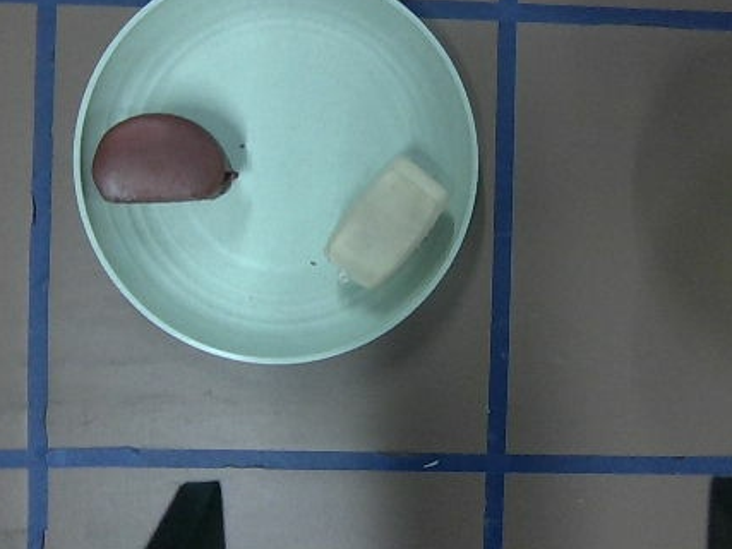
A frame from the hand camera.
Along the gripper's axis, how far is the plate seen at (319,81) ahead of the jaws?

Approx. 10.5 inches.

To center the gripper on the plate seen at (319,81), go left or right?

Left.

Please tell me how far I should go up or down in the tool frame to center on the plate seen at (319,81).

3.9 inches up.

